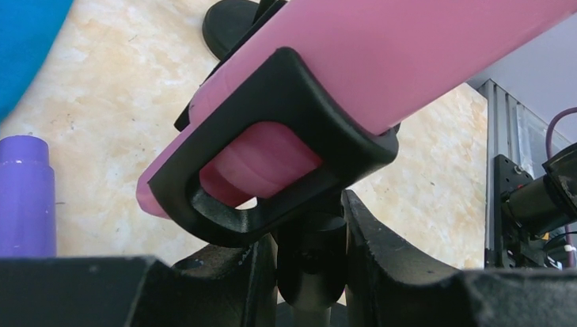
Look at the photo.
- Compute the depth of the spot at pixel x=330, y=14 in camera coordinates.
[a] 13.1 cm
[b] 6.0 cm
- [b]
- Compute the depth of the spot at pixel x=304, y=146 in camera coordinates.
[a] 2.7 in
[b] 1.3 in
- [a]
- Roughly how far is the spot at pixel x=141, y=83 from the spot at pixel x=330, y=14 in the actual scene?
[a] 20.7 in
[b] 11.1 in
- [b]
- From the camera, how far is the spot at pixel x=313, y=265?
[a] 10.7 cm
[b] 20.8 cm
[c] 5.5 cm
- [a]
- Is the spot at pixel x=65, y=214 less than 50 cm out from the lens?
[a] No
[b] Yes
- [b]
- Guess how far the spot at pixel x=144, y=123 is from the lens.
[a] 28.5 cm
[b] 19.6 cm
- [a]
